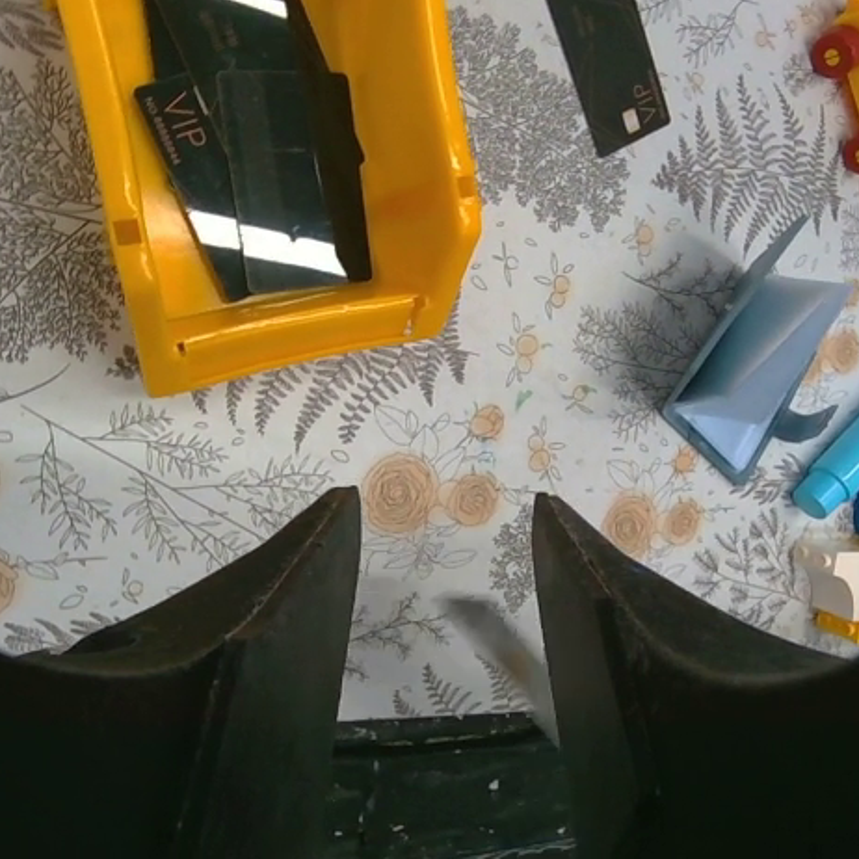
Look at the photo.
Input: if the gripper stays where it is, does the floral cloth at (x=47, y=501) have to go left to line up with it? True or false?
Output: false
Input: Toward the floral cloth at (x=47, y=501): must the yellow plastic bin at (x=378, y=17) shift left or right in the frame?
Output: left
Input: To put the yellow plastic bin at (x=378, y=17) at the floral cloth at (x=47, y=501), which way in the frame must it move? Answer with up or down.
Output: down
Input: Would the fingertips stop short of being level with the floral cloth at (x=47, y=501) if the gripper moved 1 in the way it points? True or false?
Output: true
